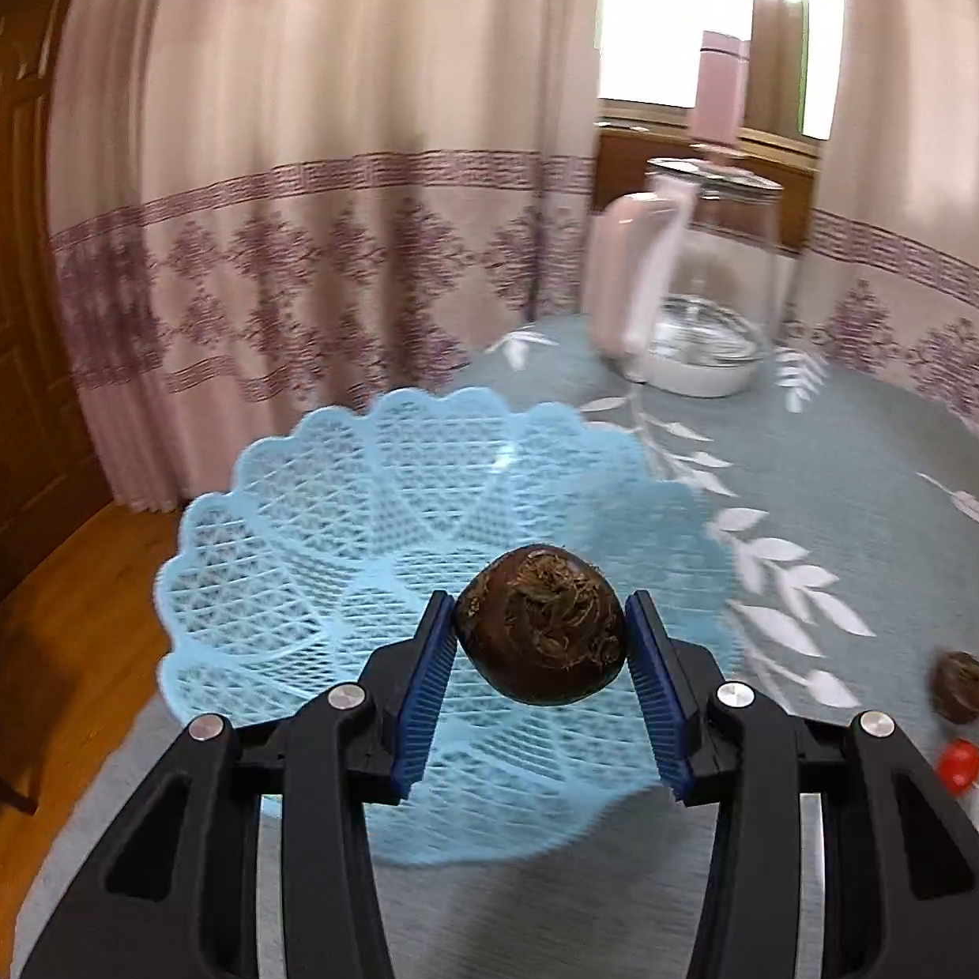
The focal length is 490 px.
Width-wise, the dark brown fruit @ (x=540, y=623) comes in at 0.04 m.
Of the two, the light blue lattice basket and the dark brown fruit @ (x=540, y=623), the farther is the light blue lattice basket.
